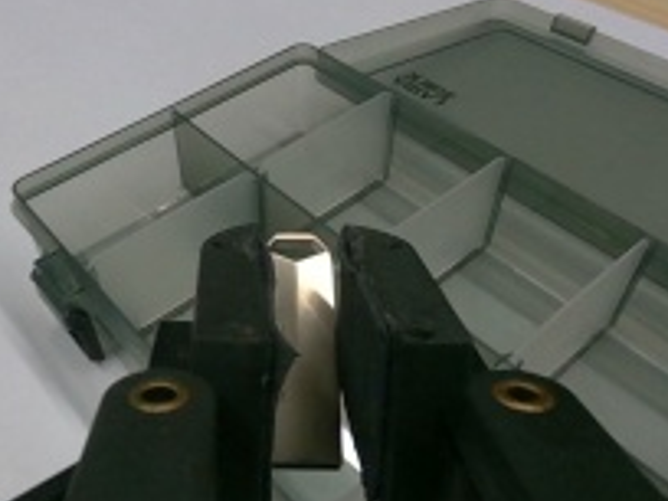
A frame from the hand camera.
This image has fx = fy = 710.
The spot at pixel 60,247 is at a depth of 20.0 centimetres.
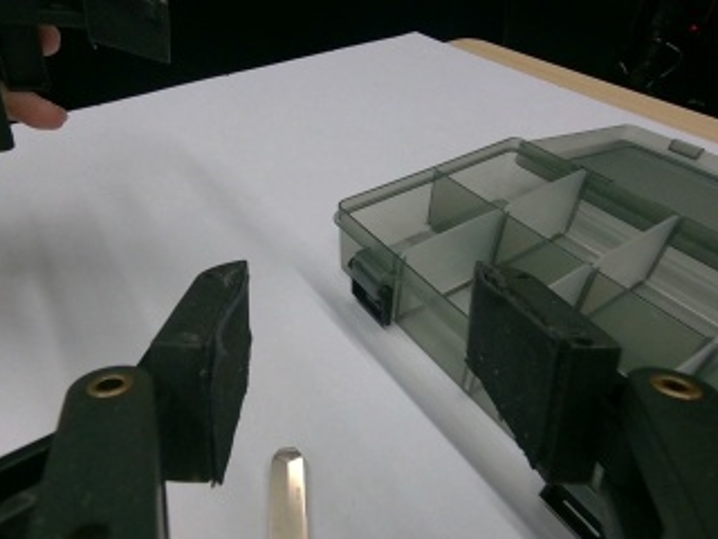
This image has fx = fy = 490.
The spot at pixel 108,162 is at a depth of 34.6 centimetres.
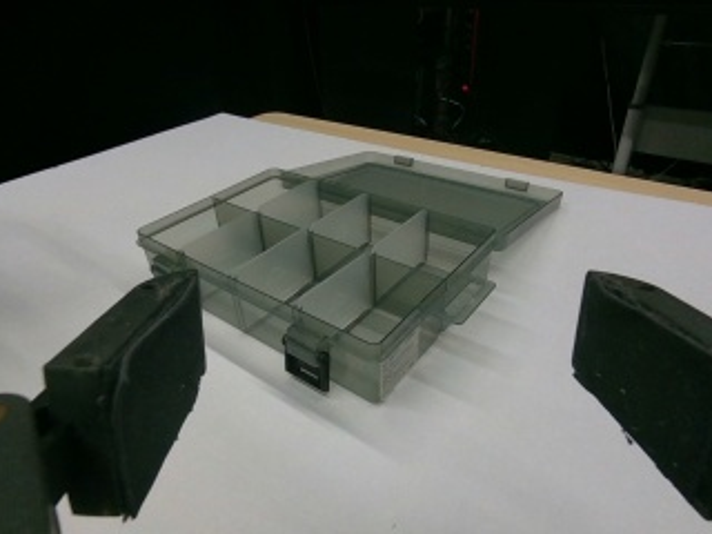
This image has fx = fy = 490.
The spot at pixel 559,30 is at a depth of 154.0 centimetres.
